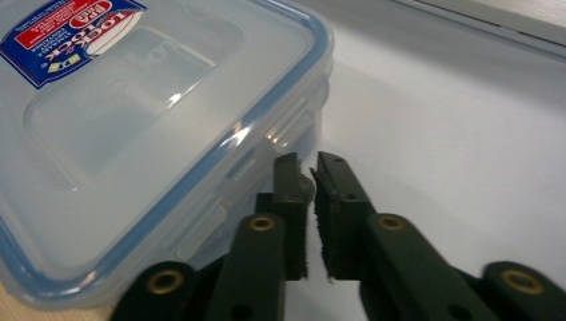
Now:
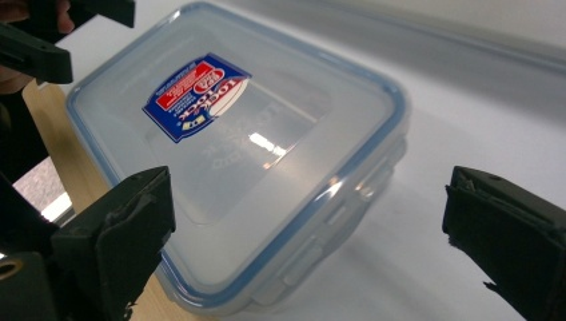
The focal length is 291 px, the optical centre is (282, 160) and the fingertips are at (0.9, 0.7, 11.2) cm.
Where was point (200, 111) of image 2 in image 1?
[75, 49]
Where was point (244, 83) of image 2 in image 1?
[136, 16]
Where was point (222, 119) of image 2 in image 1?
[103, 58]
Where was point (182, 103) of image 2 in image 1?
[51, 40]
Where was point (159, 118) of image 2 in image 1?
[17, 59]
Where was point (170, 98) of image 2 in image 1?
[35, 34]
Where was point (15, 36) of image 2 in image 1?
out of view
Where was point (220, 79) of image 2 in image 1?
[106, 12]
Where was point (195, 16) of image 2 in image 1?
out of view
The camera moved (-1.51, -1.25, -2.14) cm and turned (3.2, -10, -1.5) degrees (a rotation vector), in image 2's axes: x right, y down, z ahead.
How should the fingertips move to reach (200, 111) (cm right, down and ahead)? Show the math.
Same point in image 1: (75, 49)
Lens distortion: small
Without the rotation = (75, 49) rotated by (-3.2, 10, 1.5) degrees = (149, 73)
Parallax in x = 149 - 200 = -51 px
Pixels from centre = 149 - 282 = -133 px
Depth = (focal length * move right - pixels from centre * move ahead) / parallax = (291 * (-1.51) - (-133) * (-2.14)) / (-51) = (-439.41 - 284.62) / (-51) = -724.03 / (-51) = 14.2 cm
Right of the camera = (x - centre x) * depth / focal length = (200 - 282) * 14.2 / 291 = -4.0 cm
Down from the camera = (y - centre y) * depth / focal length = (111 - 160) * 14.2 / 291 = -2.4 cm
From the fingertips = (right, down, depth) - fingertips = (-4.0, -2.4, 14.2) - (0.9, 0.7, 11.2) = (-4.9, -3.1, 3.0) cm
Is that point where the fingertips would close? no
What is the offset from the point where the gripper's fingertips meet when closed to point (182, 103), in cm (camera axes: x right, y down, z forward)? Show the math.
Same point in image 1: (51, 40)
Lens distortion: small
Without the rotation = (51, 40) rotated by (-3.2, 10, 1.5) degrees = (130, 66)
Parallax in x = 130 - 182 = -52 px
Pixels from centre = 130 - 282 = -152 px
Depth = (focal length * move right - pixels from centre * move ahead) / parallax = (291 * (-1.51) - (-152) * (-2.14)) / (-52) = (-439.41 - 325.28) / (-52) = -764.69 / (-52) = 14.7 cm
Right of the camera = (x - centre x) * depth / focal length = (182 - 282) * 14.7 / 291 = -5.1 cm
Down from the camera = (y - centre y) * depth / focal length = (103 - 160) * 14.7 / 291 = -2.9 cm
From the fingertips = (right, down, depth) - fingertips = (-5.1, -2.9, 14.7) - (0.9, 0.7, 11.2) = (-6.0, -3.6, 3.5) cm
Is that point where the fingertips would close? no
